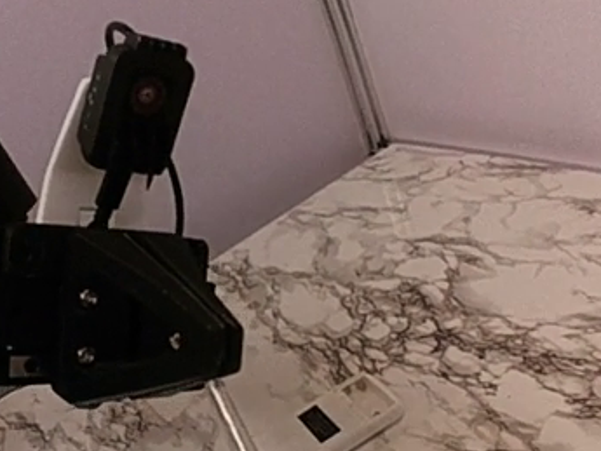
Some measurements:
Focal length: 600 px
Note to self: check how much farther point (216, 286) is from the camera than point (478, 265). [mm] 121
Depth-wise, which is further back, point (438, 404) or point (150, 86)? point (438, 404)
How far is it from point (478, 265) over to point (216, 286) (mm)? 296
